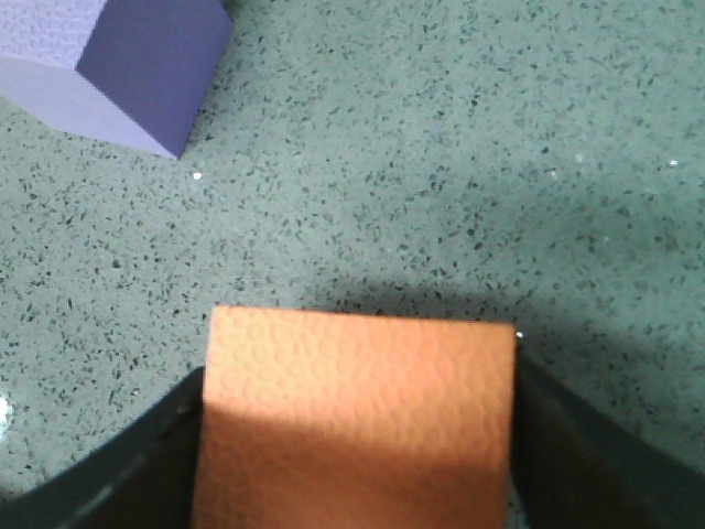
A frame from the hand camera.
Shift the hand to face the purple cube: how much over and up or down? In mm, please.
=> 73 mm to the left, then 64 mm up
How much farther forward along the gripper's axis is the purple cube than the fingertips? In mm, please.
=> 70 mm
